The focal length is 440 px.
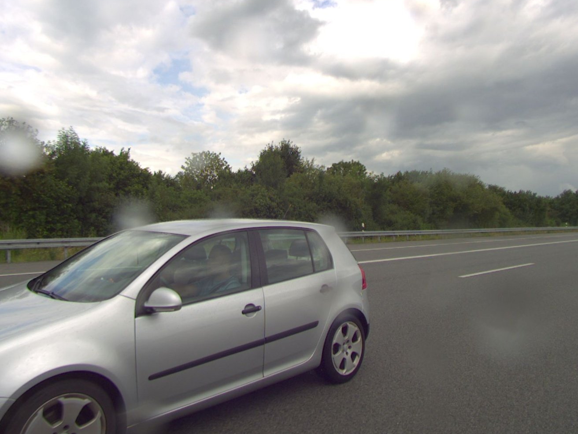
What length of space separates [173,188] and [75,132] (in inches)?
700

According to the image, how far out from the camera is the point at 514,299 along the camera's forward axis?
8621 millimetres

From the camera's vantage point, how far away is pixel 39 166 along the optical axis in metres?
22.0

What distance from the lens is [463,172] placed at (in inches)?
2518

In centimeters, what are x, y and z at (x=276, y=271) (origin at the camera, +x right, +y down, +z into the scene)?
(-16, 61, 509)

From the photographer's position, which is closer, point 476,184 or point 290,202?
point 290,202

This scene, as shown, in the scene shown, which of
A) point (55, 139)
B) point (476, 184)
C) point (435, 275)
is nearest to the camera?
point (435, 275)

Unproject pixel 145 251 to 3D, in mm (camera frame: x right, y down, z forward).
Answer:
(-1386, 322, 4084)

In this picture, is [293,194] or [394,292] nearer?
[394,292]

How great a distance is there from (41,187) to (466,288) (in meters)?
22.5

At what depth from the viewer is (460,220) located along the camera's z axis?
63589 millimetres

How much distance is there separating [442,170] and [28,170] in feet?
183

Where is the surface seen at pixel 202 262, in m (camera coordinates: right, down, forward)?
(-0.91, 0.46, 4.55)

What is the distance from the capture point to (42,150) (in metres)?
25.0

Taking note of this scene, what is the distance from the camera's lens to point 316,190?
41515 millimetres

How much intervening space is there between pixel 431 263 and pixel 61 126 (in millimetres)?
22150

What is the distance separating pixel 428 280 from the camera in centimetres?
1100

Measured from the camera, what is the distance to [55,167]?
24630 mm

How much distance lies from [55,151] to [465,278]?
921 inches

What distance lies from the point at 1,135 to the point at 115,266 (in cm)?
2360

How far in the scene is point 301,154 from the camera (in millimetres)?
54638

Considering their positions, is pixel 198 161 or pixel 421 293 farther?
pixel 198 161

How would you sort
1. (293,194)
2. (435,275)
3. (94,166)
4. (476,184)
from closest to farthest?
(435,275) → (94,166) → (293,194) → (476,184)
